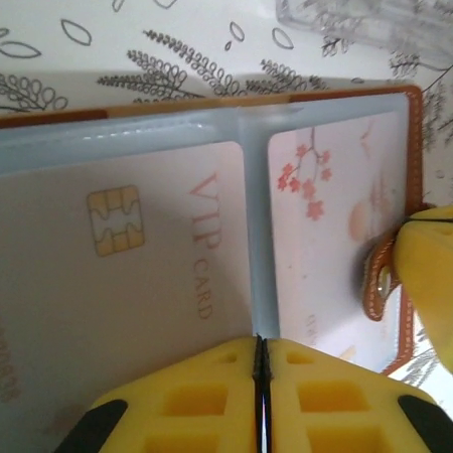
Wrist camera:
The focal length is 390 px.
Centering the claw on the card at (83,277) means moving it 3.1 cm to the left and 3.3 cm up.
